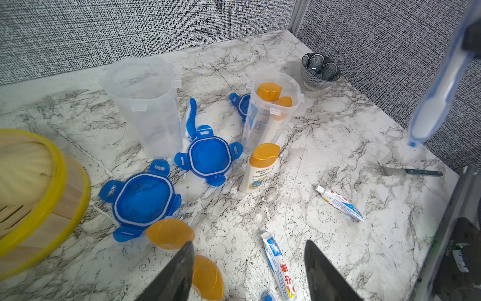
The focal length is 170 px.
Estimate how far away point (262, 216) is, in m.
0.290
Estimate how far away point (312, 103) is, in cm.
46.4
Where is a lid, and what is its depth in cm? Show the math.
Position in the image: (264, 156)
Endpoints: (257, 167), (272, 143)
Apparent span = √((272 - 257)² + (167 - 143)²) = 28 px
Real span ≈ 3.5 cm
Depth = focal length · real span / apparent span = 170 · 3.5 / 28 = 21.2 cm
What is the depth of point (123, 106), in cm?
19.3
